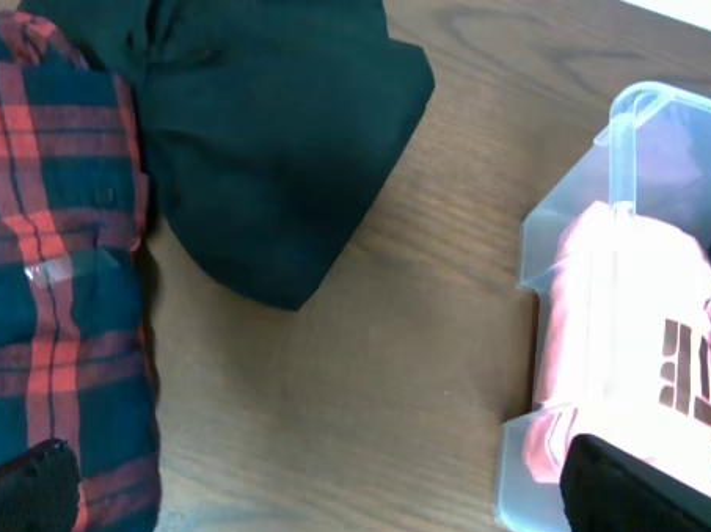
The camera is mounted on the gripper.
> Which way, and how far, should the hand shift sideways to be centered on the container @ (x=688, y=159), in meters?
Right: 0.25m.
> how far do I still have to push forward to be even with the container
Answer in meters.
0.26m.
